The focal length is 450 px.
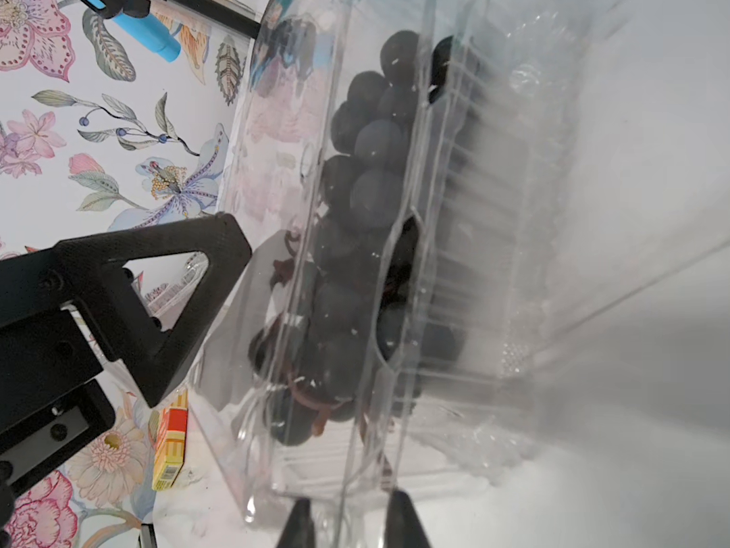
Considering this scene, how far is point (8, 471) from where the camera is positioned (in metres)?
0.13

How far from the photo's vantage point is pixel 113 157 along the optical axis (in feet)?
2.12

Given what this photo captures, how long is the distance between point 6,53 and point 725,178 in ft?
2.55

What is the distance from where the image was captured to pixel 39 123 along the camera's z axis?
599 mm

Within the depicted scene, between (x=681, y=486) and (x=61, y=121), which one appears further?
(x=61, y=121)

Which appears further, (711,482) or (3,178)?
(3,178)

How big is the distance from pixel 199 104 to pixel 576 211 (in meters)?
0.71

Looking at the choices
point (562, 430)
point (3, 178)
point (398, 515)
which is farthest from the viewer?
point (3, 178)

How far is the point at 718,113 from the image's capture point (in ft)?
0.33

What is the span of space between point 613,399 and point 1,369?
0.567 ft

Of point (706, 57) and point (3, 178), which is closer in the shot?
point (706, 57)

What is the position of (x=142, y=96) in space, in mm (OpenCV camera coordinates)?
(-335, -247, 667)

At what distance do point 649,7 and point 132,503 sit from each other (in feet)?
2.51

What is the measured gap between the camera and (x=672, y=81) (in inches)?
4.34

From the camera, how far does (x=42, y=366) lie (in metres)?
0.15

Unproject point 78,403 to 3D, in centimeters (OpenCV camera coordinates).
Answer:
(-10.1, 4.3, 15.6)

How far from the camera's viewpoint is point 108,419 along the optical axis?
16.2 cm

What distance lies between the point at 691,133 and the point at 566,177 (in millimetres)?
31

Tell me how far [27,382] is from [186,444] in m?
0.39

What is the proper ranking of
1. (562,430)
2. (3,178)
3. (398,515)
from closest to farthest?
(398,515) → (562,430) → (3,178)

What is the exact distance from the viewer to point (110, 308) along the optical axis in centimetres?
15.8

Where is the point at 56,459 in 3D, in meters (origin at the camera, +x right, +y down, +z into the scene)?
(-0.100, 0.056, 0.143)

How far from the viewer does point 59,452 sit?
14.5 cm
